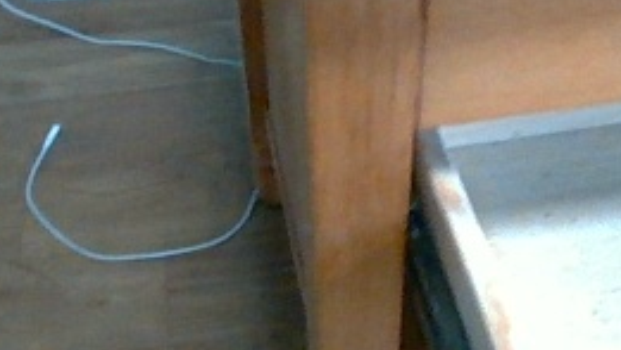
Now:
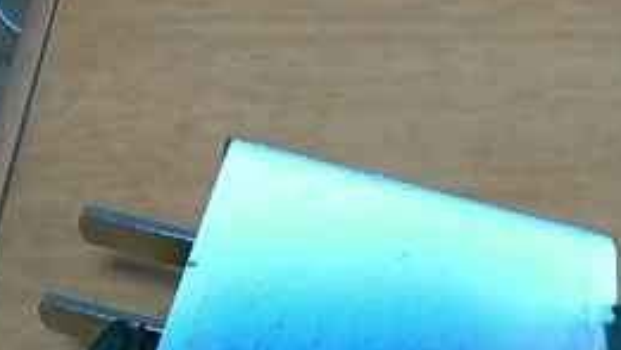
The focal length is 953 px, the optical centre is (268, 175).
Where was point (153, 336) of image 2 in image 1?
on the gripper
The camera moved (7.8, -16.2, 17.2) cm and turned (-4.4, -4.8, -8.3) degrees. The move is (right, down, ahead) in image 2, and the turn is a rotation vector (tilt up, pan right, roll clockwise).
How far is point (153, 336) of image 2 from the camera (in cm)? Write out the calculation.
Same point in image 1: it moves with the camera, so can't triangulate
Estimated depth ~ 9.9 cm
